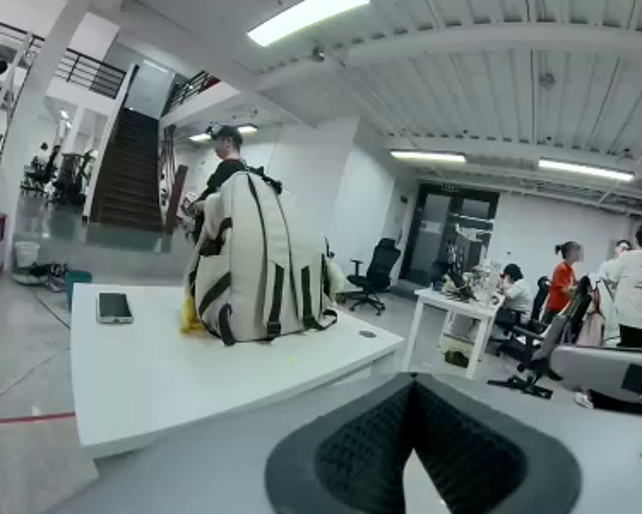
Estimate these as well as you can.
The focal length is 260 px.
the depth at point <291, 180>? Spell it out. one hundred seventy inches
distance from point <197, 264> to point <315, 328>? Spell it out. fourteen inches
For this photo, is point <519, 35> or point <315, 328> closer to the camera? point <315, 328>
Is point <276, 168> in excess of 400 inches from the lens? no
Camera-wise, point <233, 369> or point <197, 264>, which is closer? point <233, 369>
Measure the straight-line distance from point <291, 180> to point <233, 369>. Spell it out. one hundred sixty-two inches
